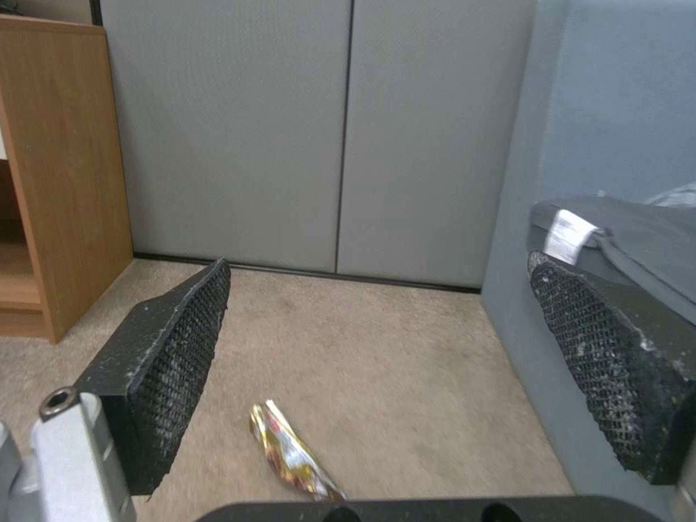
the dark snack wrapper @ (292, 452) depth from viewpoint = 21 inches.
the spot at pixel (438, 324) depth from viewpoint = 35 inches.
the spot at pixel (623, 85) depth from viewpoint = 22 inches.
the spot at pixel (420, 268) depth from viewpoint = 37 inches.
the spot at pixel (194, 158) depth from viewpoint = 33 inches.
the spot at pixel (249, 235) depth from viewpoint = 37 inches.
